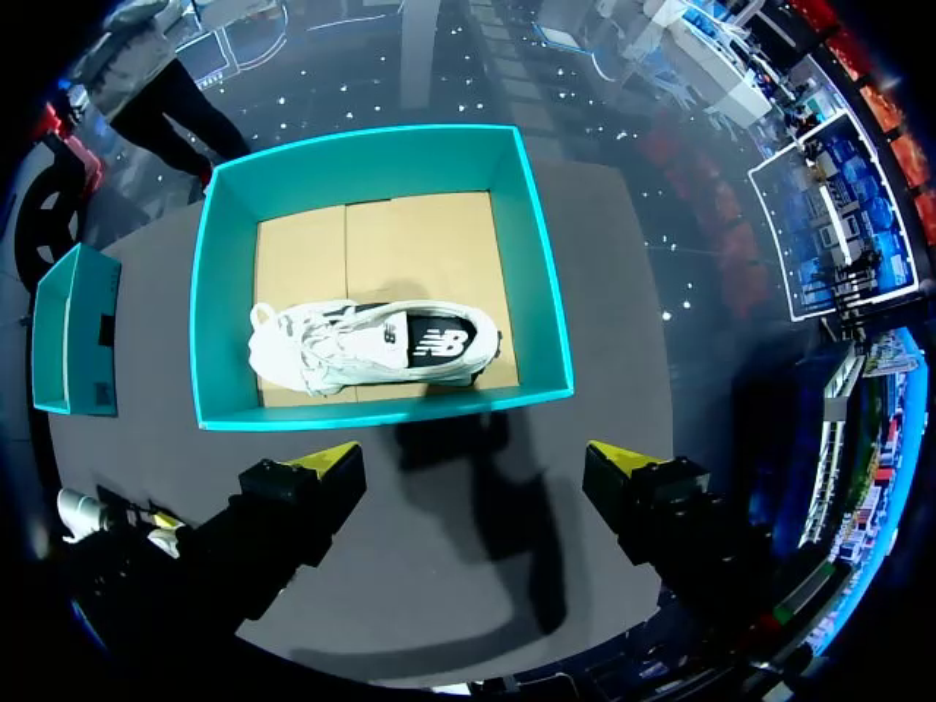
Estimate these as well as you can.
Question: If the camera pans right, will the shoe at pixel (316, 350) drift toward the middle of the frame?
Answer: no

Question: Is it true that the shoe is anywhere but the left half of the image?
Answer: no

